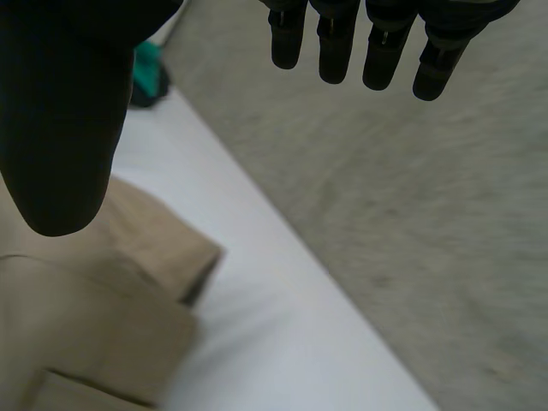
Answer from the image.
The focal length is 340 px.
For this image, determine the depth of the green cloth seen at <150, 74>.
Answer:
612 mm
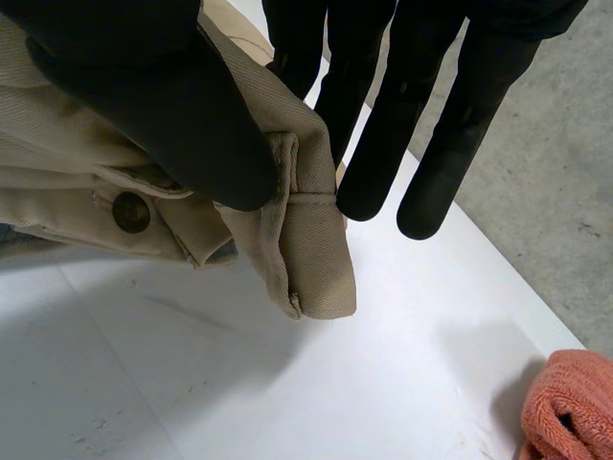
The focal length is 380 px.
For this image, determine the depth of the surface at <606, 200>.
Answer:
488 mm
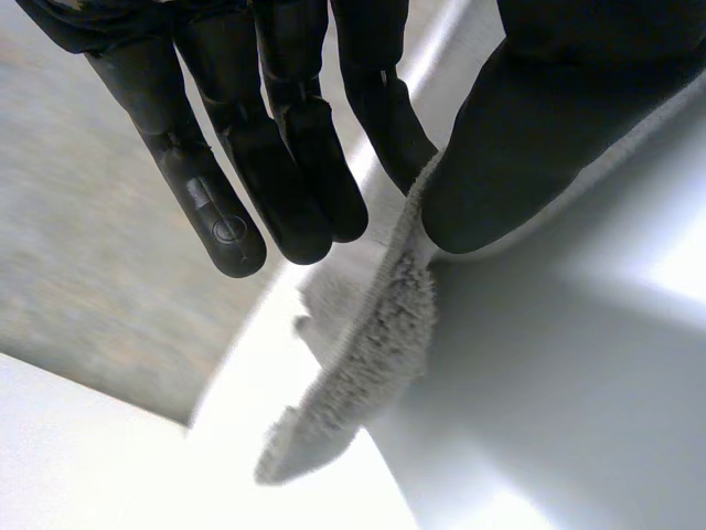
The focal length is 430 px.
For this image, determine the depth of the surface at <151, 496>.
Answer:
437 mm
